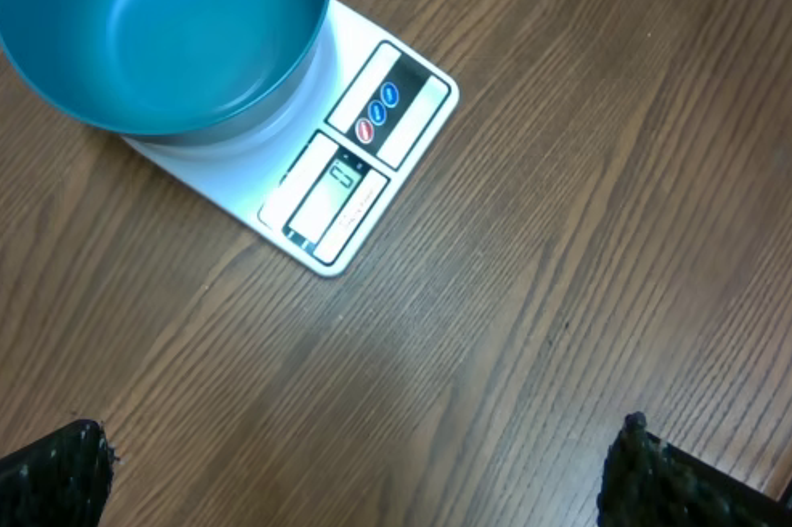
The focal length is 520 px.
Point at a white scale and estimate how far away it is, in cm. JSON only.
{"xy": [307, 175], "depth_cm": 31.9}
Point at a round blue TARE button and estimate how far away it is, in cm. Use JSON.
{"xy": [375, 111], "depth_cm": 32.7}
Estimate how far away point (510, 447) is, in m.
0.322
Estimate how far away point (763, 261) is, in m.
0.339
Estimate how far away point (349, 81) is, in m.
0.326
